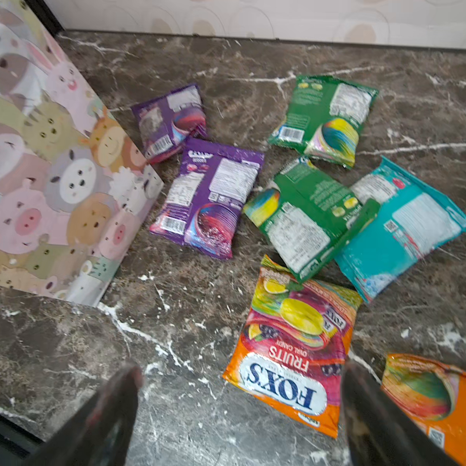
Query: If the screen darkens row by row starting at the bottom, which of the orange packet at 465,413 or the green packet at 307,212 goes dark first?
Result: The orange packet
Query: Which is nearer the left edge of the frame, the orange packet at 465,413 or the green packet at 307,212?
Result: The green packet
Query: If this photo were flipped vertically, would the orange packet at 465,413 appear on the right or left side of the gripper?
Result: Right
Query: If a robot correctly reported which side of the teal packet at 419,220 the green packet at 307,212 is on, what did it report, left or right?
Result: Left
